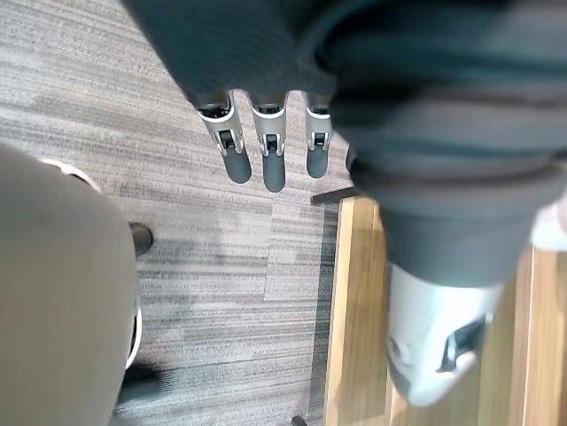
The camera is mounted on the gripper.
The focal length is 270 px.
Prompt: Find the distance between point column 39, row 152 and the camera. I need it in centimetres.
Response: 43.4 cm

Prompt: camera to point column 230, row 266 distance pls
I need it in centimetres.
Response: 54.7 cm

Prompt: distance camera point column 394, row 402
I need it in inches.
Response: 15.3 in

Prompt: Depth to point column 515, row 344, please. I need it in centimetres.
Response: 26.1 cm

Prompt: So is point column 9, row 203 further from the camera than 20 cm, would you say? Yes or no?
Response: No

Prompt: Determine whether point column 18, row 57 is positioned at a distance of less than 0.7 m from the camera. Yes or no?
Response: Yes

